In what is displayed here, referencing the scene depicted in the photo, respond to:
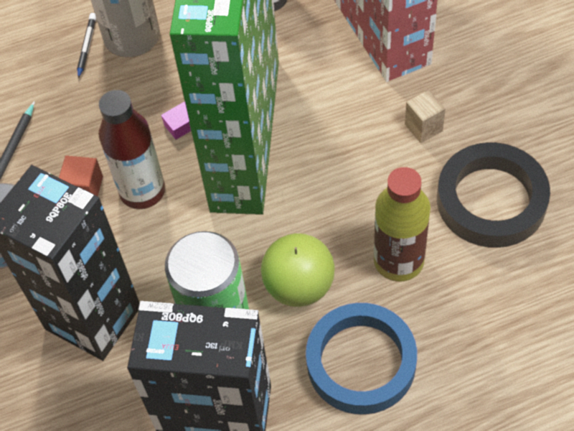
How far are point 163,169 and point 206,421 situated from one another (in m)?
0.312

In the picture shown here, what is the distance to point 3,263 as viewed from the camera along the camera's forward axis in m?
1.080

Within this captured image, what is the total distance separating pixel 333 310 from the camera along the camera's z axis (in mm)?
1020

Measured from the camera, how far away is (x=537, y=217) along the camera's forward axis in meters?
1.060

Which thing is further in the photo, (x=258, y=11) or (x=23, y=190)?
(x=258, y=11)

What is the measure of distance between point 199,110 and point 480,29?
411 mm

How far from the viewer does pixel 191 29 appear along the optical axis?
87.2cm

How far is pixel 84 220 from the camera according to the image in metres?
0.879

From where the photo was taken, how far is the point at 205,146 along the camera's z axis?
3.300 feet

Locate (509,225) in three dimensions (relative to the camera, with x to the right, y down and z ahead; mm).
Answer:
(218, 10, 1057)

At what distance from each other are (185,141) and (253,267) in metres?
0.174

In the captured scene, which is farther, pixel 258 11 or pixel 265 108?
pixel 265 108

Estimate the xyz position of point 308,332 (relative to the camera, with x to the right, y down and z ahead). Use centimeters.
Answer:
(2.0, 11.3, 103.5)

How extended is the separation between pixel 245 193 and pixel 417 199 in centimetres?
19.4

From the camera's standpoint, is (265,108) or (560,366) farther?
(265,108)

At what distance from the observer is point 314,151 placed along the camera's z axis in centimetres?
114.4

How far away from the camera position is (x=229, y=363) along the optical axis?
33.37 inches
